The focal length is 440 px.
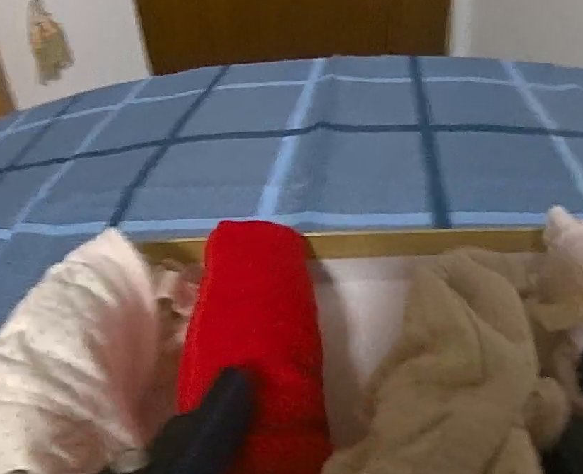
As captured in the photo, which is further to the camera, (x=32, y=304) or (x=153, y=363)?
(x=153, y=363)

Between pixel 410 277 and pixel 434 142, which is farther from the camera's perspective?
pixel 434 142

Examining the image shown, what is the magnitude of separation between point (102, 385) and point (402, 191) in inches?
7.86

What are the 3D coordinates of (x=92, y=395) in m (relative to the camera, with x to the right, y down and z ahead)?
(-0.063, 0.047, 0.117)

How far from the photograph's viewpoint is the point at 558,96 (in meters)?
0.339

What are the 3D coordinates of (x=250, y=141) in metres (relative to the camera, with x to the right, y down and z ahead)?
(-0.033, -0.073, 0.328)

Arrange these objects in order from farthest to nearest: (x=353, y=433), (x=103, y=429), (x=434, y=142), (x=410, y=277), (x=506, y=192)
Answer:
(x=434, y=142) → (x=506, y=192) → (x=410, y=277) → (x=353, y=433) → (x=103, y=429)

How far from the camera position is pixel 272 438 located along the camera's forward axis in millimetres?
106

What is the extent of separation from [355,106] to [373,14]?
3.173 ft

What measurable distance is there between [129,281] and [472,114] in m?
0.289

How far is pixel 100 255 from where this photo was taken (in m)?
0.163

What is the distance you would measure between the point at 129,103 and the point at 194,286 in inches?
13.09

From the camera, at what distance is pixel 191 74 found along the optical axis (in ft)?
1.538

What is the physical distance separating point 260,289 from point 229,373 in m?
0.045

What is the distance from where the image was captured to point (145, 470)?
0.245 ft

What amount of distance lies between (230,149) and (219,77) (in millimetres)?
166

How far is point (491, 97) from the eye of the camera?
1.122 ft

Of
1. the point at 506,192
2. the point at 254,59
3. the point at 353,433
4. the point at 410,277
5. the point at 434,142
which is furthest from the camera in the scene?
the point at 254,59

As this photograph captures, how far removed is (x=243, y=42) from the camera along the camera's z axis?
1.124 meters

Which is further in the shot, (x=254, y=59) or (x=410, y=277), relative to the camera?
(x=254, y=59)

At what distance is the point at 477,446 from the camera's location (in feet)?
0.232

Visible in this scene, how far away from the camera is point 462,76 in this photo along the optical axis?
1.252 ft

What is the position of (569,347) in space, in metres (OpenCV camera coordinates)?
(0.084, 0.034, 0.109)
